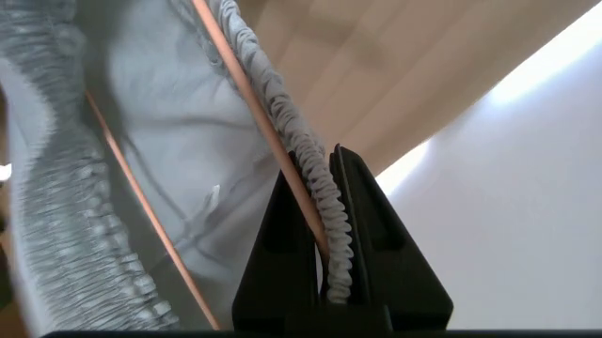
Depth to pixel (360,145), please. 40.3 inches
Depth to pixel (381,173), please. 42.3 inches
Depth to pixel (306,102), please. 35.6 inches
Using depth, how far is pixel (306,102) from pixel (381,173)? 15.1 inches
